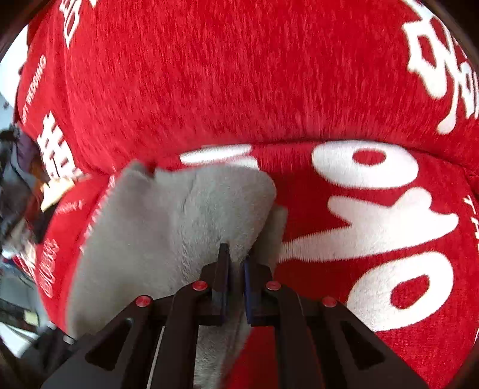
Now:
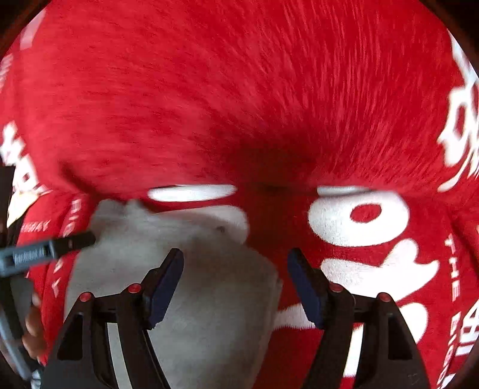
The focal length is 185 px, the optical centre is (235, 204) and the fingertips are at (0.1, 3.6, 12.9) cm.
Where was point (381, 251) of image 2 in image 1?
[391, 194]
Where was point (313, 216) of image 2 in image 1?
[317, 158]
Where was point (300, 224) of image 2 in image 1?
[306, 166]
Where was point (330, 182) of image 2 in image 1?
[329, 128]
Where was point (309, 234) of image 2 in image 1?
[314, 174]
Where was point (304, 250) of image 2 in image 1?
[309, 187]
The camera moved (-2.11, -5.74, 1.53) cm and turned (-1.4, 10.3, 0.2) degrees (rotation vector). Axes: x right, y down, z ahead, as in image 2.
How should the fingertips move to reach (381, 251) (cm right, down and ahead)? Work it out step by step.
In image 1: (391, 194)
Lens distortion: too large to triangulate
Depth by eye ≈ 12.9 cm
Right of the camera ≈ 13.7 cm
Down from the camera ≈ 4.4 cm
From the fingertips = (right, down, depth) - fingertips = (13.7, 4.4, 12.9) - (0.1, 3.6, 12.9) = (13.6, 0.8, 0.0) cm
If I closed now, would that point be between the fingertips? no
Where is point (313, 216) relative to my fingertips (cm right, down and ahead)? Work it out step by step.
In image 1: (317, 158)
Lens distortion: too large to triangulate
Depth by eye ≈ 15.2 cm
Right of the camera ≈ 6.9 cm
Down from the camera ≈ 1.1 cm
From the fingertips = (right, down, depth) - fingertips = (6.9, 1.1, 15.2) - (0.1, 3.6, 12.9) = (6.8, -2.5, 2.3) cm
If I closed now, would that point be between the fingertips? no
